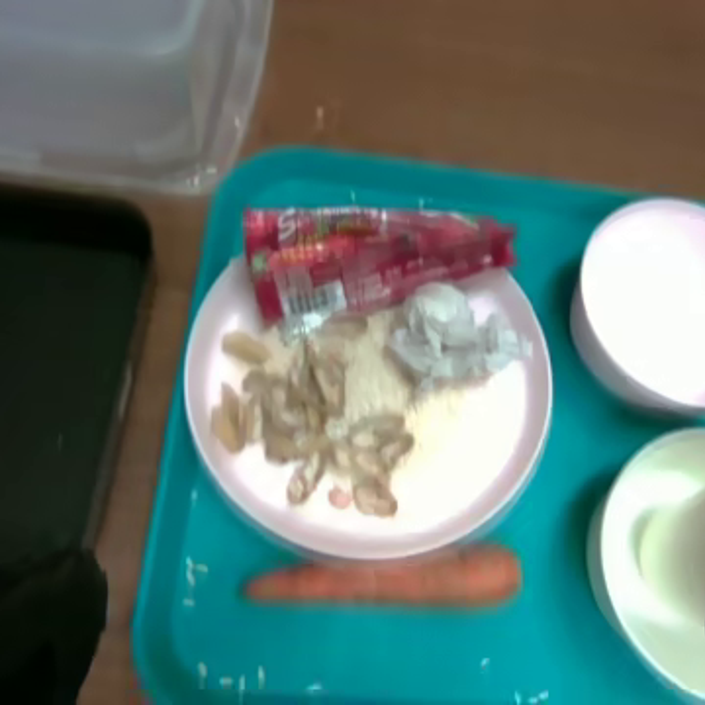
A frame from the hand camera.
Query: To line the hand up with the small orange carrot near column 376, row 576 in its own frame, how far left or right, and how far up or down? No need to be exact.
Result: The gripper should go 1 cm left and 15 cm down.
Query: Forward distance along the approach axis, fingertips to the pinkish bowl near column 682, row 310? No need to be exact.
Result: Around 28 cm to go.
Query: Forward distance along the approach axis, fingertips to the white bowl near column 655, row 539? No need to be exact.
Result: Around 16 cm to go.
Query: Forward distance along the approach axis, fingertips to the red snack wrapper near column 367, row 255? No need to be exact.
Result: Around 24 cm to go.
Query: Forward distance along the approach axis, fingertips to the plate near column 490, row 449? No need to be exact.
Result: Around 21 cm to go.
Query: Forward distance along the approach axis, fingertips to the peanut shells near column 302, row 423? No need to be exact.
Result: Around 19 cm to go.
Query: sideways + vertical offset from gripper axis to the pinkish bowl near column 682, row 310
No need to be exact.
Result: The sideways and vertical offset from the gripper's axis to the pinkish bowl near column 682, row 310 is 16 cm right and 7 cm down.
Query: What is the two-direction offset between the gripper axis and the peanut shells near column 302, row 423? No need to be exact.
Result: Aligning the claw with the peanut shells near column 302, row 423 in the tool frame takes 5 cm left and 9 cm down.
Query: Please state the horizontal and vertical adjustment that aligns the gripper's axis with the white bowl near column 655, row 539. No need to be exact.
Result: The alignment correction needed for the white bowl near column 655, row 539 in the end effector's frame is 12 cm right and 14 cm down.
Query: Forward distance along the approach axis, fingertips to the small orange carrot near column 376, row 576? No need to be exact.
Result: Around 15 cm to go.
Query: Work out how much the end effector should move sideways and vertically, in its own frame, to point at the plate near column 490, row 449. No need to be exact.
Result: To line the gripper up with the plate near column 490, row 449 in its own frame, it should move 4 cm right and 12 cm down.
